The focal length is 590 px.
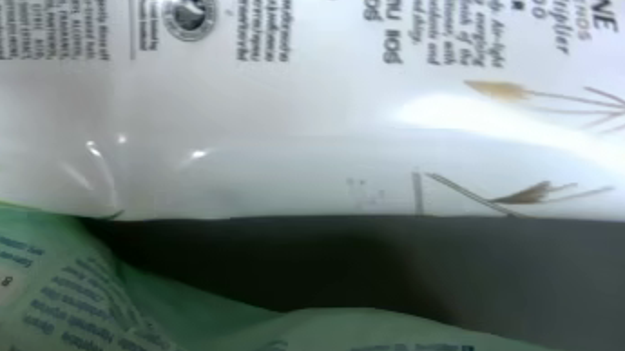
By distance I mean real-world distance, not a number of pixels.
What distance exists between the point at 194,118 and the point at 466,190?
0.044 metres

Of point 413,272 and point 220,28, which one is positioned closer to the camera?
point 220,28

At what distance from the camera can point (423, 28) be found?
9.4 cm

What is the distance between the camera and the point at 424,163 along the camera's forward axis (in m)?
0.095

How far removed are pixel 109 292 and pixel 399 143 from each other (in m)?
0.052

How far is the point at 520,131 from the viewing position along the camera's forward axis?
0.096 meters

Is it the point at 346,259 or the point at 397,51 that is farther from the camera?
the point at 346,259

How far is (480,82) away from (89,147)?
0.199ft

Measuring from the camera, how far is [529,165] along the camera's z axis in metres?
0.097

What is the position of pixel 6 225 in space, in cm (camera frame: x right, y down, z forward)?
(-5.0, 0.8, 9.0)

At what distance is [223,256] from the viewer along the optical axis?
0.118 metres

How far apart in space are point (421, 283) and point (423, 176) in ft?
0.116

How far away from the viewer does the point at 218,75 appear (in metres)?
0.090

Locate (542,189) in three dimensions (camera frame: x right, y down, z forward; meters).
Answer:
(0.036, 0.002, 0.099)

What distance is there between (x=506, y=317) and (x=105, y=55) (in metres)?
0.093

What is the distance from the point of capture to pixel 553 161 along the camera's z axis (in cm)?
9.8

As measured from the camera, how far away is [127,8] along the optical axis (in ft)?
0.287

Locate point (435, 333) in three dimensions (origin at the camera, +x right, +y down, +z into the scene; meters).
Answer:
(0.018, 0.024, 0.090)

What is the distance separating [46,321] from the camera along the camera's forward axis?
8.4cm

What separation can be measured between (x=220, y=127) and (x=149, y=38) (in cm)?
1.7

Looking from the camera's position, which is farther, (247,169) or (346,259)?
(346,259)
